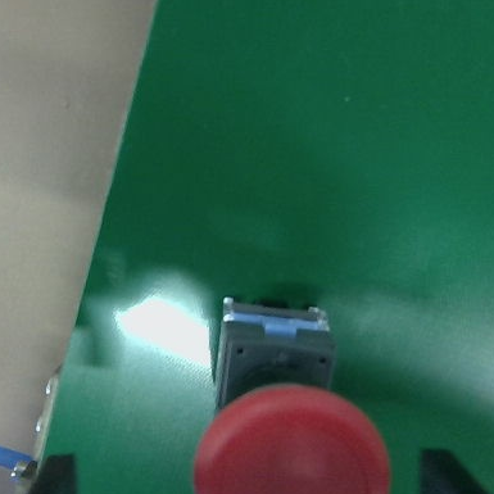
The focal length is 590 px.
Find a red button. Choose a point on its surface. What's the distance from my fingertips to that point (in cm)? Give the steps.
Where the fingertips would meet: at (243, 471), depth ≈ 16.0 cm
Red button: at (291, 467), depth ≈ 15.0 cm
Forward = object depth − fingertip depth = 15.0 − 16.0 = -1.0 cm
Right of the fingertips ≈ 1.1 cm
Down from the fingertips ≈ -0.4 cm
Distance = √(forward² + right² + down²) = √((-1.0)² + 1.1² + (-0.4)²) = 1.5 cm
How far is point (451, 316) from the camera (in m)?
0.18
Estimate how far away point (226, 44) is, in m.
0.17
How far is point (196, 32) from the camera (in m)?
0.17
